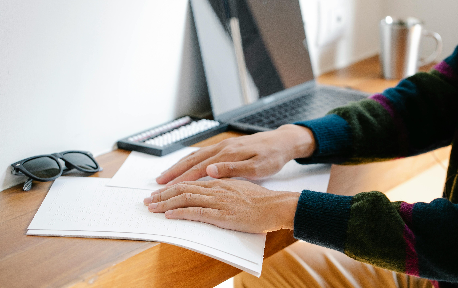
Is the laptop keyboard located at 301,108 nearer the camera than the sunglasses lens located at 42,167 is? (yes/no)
no

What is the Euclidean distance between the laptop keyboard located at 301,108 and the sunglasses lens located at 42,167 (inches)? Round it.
About 19 inches apart.

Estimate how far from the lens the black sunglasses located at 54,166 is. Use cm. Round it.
I'd estimate 74 centimetres.

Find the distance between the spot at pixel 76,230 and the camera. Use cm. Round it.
The spot at pixel 76,230 sits about 63 centimetres away.

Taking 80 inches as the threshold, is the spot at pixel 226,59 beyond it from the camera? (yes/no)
no

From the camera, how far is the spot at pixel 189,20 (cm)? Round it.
The camera is 93 centimetres from the spot at pixel 189,20.

